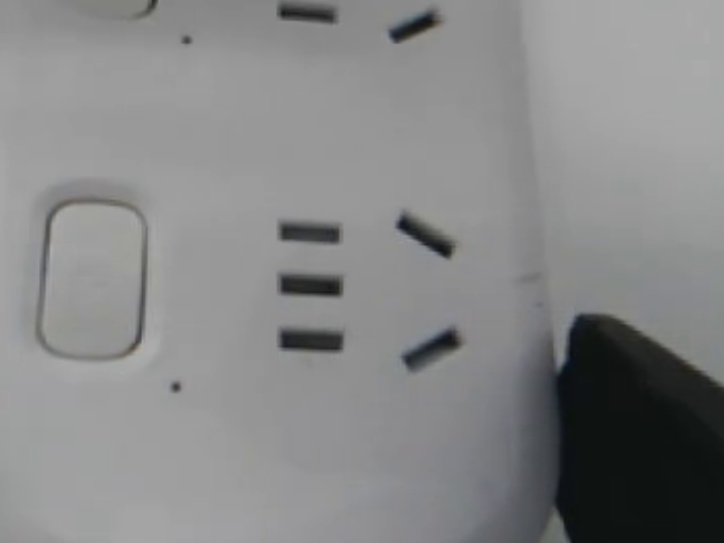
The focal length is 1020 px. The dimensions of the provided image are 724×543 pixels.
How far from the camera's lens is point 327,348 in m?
0.119

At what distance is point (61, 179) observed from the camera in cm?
11.5

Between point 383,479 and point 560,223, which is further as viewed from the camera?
point 560,223

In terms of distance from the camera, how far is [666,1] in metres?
0.180

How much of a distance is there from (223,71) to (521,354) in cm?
4.9

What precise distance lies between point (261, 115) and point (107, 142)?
1.9cm

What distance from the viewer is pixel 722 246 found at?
171 mm

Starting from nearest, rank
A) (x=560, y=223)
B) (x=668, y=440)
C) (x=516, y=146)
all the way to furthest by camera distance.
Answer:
(x=668, y=440) < (x=516, y=146) < (x=560, y=223)

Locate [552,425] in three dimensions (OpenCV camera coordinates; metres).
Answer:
(0.022, 0.017, 0.125)

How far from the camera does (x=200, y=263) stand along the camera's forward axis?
0.117 metres

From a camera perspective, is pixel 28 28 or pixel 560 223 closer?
pixel 28 28

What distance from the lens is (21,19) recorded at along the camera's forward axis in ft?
0.391

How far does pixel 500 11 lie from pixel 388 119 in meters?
0.024

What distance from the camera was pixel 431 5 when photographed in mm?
135

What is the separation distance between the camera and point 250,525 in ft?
0.367

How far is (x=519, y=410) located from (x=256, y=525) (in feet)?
0.110

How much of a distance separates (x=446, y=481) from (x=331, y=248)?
29mm

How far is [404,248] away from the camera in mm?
125

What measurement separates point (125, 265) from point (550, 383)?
52mm

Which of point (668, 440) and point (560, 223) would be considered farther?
point (560, 223)

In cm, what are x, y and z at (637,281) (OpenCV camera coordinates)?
(4.2, 0.1, 16.6)

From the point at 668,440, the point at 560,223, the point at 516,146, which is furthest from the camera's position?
the point at 560,223

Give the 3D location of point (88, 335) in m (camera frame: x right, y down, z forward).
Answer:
(-0.030, 0.007, 0.112)
